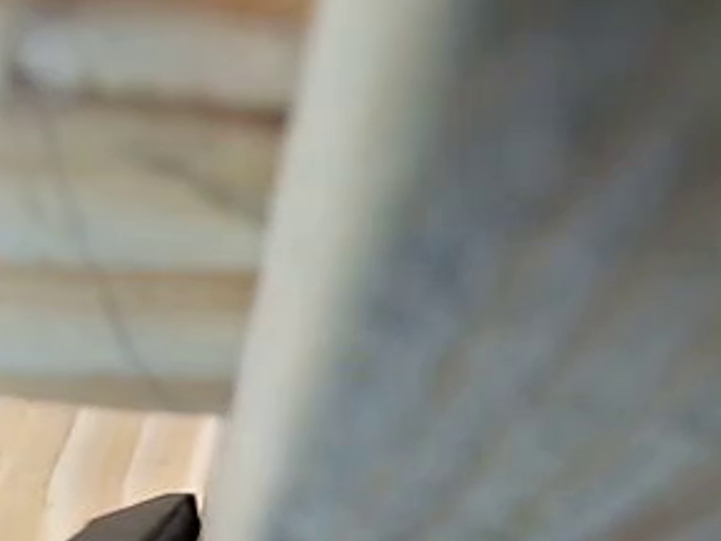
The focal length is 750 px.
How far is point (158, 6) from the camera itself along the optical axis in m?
0.04

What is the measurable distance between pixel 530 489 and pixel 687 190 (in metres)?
0.02

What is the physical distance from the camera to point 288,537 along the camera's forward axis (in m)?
0.05

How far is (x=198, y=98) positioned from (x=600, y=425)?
26mm

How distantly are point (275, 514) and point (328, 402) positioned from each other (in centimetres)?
1.1

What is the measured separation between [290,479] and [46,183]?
2.1cm

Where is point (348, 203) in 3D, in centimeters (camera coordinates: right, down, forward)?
(-0.1, -0.3, 3.4)

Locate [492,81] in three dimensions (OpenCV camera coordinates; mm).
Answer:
(5, -7, 33)

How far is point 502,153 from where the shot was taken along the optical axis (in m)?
0.03

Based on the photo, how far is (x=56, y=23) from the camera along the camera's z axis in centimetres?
3.7

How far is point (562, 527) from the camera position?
4.5 centimetres

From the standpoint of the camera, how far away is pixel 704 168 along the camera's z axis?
0.03 meters

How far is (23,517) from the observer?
142 millimetres

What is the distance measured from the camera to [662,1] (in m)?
0.03

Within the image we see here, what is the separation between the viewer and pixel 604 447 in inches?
1.61

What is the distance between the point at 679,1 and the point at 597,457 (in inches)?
0.85

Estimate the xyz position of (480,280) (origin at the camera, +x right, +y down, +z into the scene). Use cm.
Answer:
(0.5, 0.1, 3.5)
